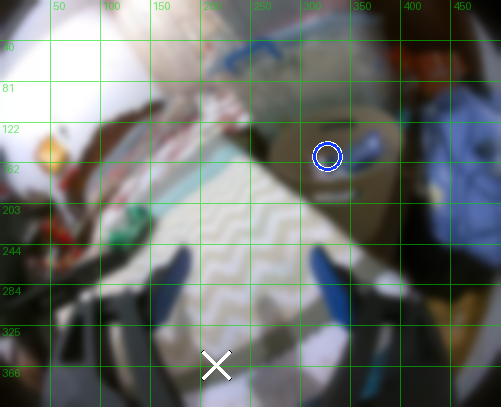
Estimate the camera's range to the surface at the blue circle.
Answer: 36.6 cm
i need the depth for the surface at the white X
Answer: 11.0 cm
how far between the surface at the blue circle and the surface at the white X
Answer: 38.5 cm
